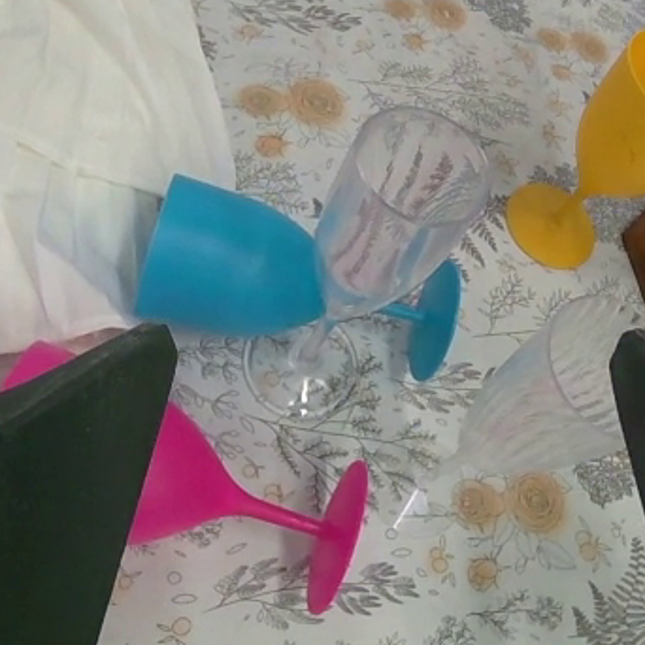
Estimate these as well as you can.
Operator: After mirroring the image top-to-bottom, on which side of the gripper, right or left, would the yellow goblet sit?
Robot: Right
Operator: If a rail moved the gripper sideways until it reached the yellow goblet, would it carry the gripper left or right in the camera image?
Robot: Right
